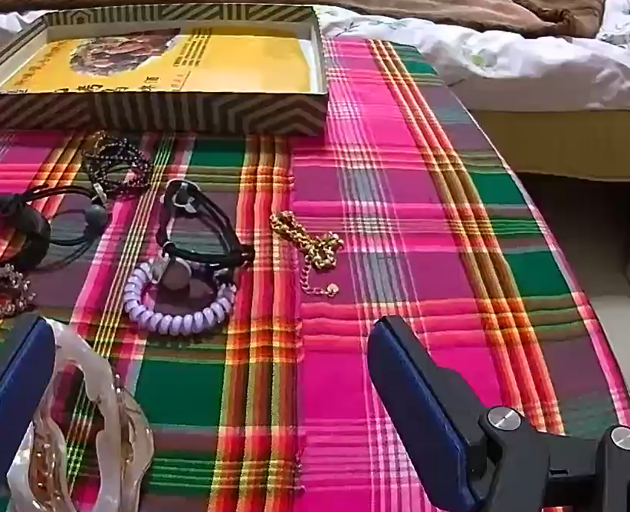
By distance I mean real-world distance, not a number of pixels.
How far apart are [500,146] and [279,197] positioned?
66.3 centimetres

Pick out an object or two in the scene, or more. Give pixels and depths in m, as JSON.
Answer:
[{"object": "striped tray", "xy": [133, 114], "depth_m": 0.317}]

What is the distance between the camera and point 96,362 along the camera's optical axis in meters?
0.151

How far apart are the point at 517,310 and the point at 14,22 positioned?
867mm

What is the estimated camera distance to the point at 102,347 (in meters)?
0.198

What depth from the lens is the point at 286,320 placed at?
0.729ft

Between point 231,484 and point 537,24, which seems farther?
point 537,24

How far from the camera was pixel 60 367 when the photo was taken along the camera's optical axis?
181 mm

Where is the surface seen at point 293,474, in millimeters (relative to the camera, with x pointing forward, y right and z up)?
(170, -5, -85)

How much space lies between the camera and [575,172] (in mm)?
856

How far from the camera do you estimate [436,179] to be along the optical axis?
318 millimetres

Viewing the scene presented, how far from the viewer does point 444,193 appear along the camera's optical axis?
307 mm

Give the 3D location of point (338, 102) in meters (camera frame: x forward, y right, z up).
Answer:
(0.384, 0.023, 0.128)

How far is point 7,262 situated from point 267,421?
0.155 metres

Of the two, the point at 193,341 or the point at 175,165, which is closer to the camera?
the point at 193,341

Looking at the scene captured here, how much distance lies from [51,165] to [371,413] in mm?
263

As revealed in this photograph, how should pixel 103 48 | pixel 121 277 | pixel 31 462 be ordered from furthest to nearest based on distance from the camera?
pixel 103 48 > pixel 121 277 > pixel 31 462

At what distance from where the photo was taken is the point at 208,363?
0.660 ft
